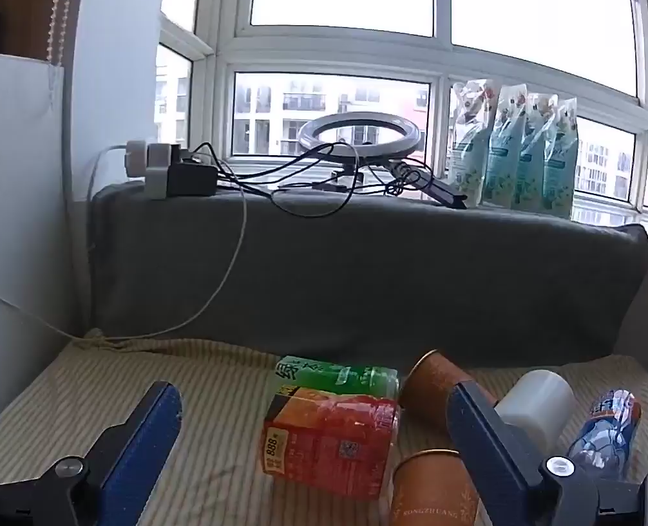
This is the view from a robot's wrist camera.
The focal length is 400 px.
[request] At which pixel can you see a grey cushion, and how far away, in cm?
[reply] [372, 277], 48.7 centimetres
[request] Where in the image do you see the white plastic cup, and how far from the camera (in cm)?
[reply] [536, 405], 29.0 centimetres
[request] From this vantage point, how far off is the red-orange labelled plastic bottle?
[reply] 25.3 centimetres
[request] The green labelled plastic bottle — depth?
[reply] 34.8 centimetres
